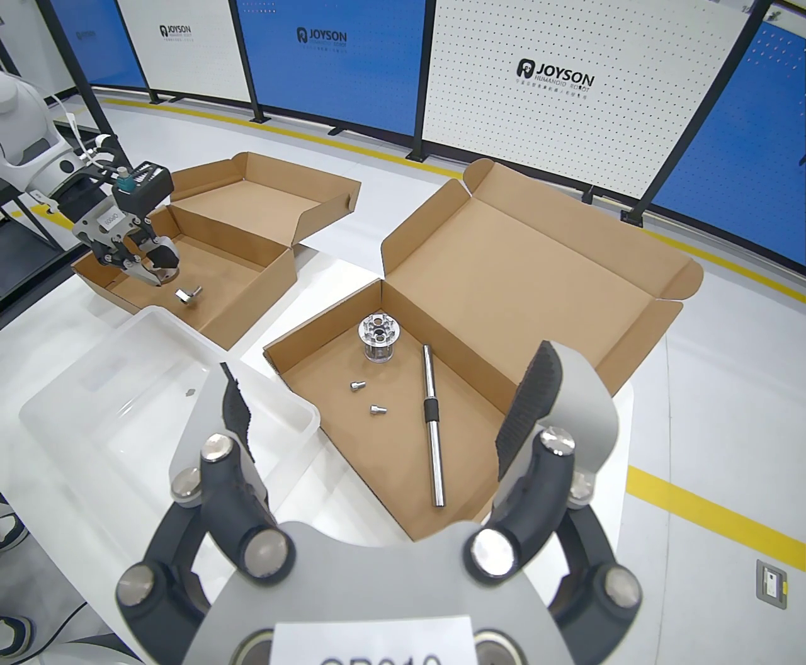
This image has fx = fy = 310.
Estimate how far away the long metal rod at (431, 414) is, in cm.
38.8
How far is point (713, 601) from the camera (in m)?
0.698
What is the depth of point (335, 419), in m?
0.409
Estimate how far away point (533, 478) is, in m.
0.072
